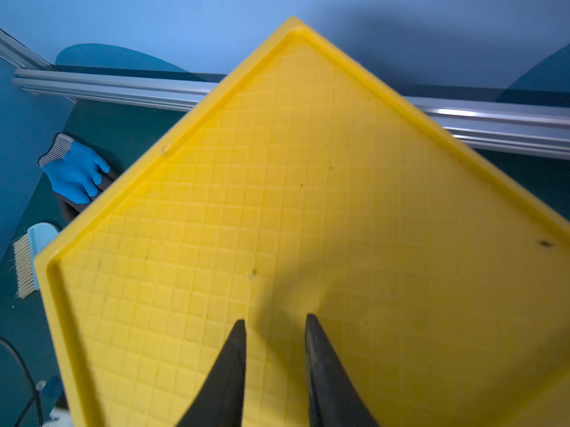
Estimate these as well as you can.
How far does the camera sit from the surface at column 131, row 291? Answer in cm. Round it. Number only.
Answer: 12
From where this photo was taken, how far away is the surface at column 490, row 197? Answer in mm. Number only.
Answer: 106
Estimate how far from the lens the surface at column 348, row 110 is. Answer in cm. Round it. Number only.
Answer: 12
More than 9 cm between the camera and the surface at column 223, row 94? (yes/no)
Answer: Yes.
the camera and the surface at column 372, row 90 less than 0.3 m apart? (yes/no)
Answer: Yes.
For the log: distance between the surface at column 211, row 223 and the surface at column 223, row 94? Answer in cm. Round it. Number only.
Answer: 7
